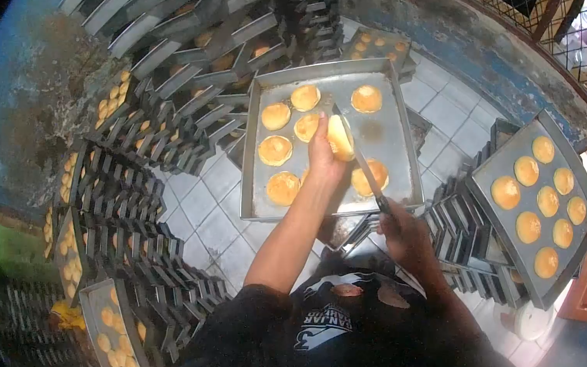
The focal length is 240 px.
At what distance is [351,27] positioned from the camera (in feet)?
6.025

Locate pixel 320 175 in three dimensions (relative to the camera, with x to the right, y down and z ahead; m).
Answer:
(0.051, -0.016, 0.443)

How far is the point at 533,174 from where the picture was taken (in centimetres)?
40.0

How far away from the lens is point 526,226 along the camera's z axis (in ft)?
1.244

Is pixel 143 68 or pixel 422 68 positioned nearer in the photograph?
pixel 143 68

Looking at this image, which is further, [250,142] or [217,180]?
[217,180]

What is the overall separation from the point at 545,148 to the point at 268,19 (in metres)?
0.938

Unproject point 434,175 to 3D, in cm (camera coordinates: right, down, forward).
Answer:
(91.1, -5.5, 135.2)

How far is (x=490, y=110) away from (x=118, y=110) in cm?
247.4

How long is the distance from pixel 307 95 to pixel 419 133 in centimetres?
35.5

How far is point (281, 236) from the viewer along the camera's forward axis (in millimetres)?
414

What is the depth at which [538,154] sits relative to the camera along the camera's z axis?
1.360 feet

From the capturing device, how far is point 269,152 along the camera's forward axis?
2.139 feet

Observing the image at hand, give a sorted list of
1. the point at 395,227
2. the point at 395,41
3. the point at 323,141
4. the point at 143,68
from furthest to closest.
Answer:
the point at 395,41 > the point at 143,68 > the point at 323,141 > the point at 395,227

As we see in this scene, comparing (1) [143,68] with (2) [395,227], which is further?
(1) [143,68]

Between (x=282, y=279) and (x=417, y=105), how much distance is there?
1695 mm

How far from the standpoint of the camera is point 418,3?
1140 mm

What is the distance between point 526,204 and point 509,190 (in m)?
0.094

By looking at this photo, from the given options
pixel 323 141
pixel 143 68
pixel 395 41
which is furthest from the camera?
pixel 395 41

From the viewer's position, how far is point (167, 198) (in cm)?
190.2

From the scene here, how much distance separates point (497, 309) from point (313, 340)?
154.1 cm

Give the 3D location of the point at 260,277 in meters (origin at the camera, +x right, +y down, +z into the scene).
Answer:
(-0.061, 0.161, 0.386)

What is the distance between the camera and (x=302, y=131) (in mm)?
644
